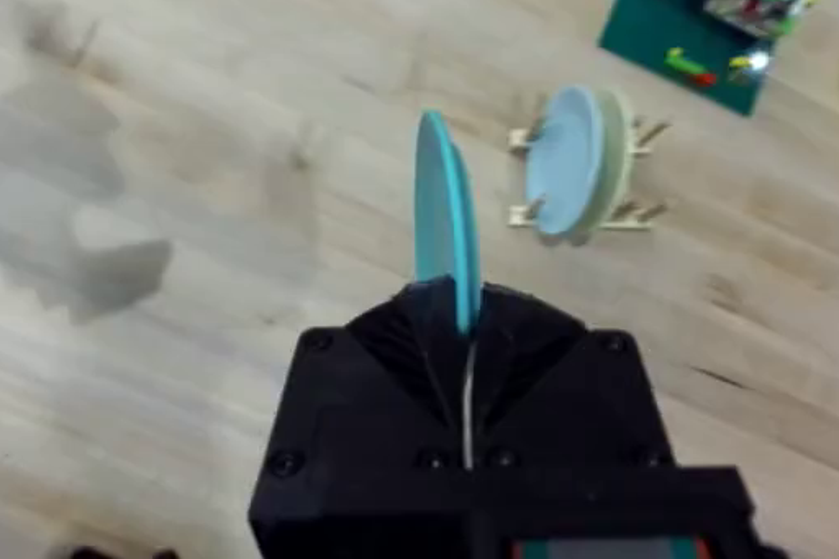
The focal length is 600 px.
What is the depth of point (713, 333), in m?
0.532
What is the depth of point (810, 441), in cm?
53.2
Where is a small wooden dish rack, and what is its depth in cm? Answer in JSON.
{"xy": [636, 215], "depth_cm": 51.9}
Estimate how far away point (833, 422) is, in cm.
53.7
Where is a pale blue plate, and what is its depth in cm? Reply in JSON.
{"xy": [561, 163], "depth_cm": 46.4}
